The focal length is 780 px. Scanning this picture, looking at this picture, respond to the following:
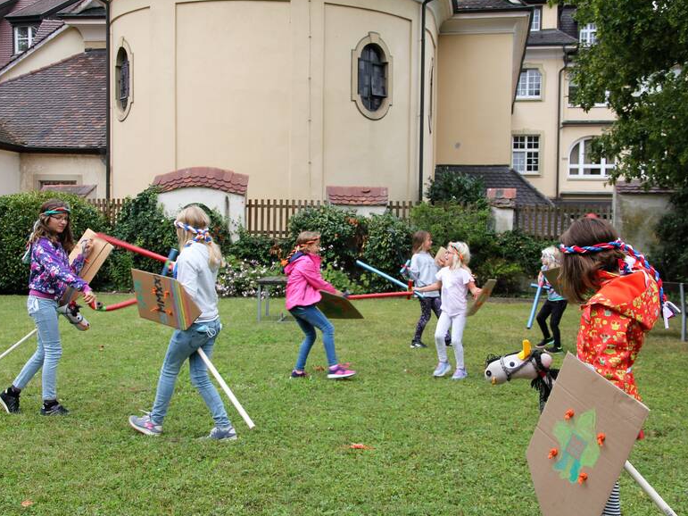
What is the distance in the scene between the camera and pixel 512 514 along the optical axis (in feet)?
15.5

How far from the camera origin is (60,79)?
2637 cm

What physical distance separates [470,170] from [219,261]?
21.9 m

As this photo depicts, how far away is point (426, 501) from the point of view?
193 inches

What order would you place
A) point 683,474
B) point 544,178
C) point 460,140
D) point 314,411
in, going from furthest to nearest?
point 544,178 > point 460,140 > point 314,411 > point 683,474

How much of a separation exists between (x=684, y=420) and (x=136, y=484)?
15.8 feet

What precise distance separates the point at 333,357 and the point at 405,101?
14308mm

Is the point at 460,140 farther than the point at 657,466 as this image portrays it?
Yes

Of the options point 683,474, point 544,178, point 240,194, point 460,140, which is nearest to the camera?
point 683,474

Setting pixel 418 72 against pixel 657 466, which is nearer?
pixel 657 466

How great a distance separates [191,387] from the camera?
8.07m

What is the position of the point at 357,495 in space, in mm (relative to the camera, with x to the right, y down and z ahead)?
(86, 1521, 4989)

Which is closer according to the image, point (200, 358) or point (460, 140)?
point (200, 358)

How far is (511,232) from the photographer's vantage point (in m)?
18.8

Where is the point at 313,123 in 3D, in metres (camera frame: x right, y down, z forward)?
(-0.79, -3.51, 20.26)

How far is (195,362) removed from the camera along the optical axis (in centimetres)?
616

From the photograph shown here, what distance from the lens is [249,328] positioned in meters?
12.4

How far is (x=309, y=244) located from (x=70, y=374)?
120 inches

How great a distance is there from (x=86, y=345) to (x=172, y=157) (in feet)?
34.7

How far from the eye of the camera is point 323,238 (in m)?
17.9

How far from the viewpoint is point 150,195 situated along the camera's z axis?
60.1ft

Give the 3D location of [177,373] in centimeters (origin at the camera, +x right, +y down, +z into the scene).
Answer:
(-133, 92, 619)

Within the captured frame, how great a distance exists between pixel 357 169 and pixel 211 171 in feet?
14.2
